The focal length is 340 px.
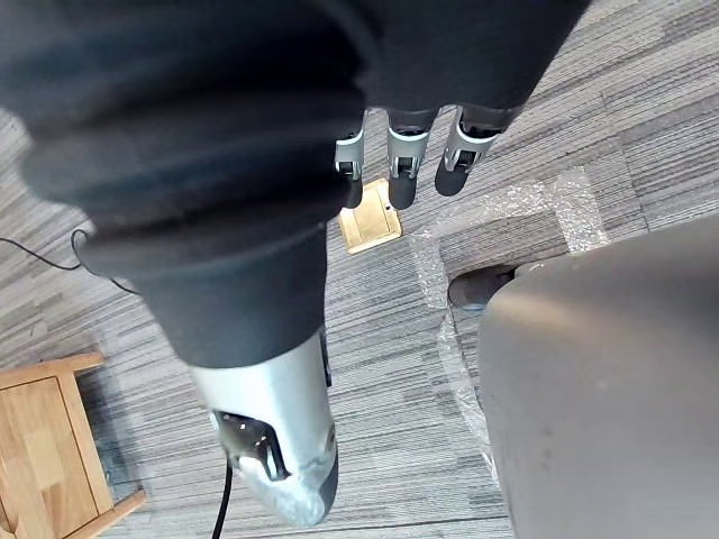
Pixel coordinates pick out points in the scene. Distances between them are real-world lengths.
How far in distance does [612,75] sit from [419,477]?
29.21 inches

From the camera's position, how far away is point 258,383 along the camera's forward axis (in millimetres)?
66

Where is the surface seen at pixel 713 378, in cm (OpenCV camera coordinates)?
(9.8, 2.6, 8.8)

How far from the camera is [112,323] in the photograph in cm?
91.5

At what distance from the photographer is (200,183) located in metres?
0.05

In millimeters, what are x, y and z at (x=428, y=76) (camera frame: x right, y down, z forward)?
(15, -40, 67)

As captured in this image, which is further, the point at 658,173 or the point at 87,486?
the point at 87,486

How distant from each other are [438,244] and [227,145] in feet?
1.92

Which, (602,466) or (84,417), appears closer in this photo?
(602,466)

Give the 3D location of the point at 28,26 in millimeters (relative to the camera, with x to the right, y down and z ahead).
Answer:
(-37, -29, 36)

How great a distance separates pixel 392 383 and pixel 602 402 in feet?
1.82

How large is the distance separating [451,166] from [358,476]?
69.0 cm

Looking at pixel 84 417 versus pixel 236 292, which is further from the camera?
pixel 84 417

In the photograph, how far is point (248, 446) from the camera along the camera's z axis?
6.9 centimetres

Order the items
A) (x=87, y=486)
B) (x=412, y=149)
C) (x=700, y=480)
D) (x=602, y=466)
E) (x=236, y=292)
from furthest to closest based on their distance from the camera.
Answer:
(x=87, y=486)
(x=412, y=149)
(x=602, y=466)
(x=700, y=480)
(x=236, y=292)

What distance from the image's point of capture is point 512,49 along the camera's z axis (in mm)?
63

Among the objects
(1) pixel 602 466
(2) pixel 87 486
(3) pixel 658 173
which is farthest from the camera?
(2) pixel 87 486

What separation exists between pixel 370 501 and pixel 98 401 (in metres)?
0.82

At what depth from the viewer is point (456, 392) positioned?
1.985 feet

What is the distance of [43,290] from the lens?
1031 mm

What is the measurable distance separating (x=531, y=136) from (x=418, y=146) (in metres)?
0.51

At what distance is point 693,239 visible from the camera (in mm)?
109

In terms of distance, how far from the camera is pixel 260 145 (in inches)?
1.90
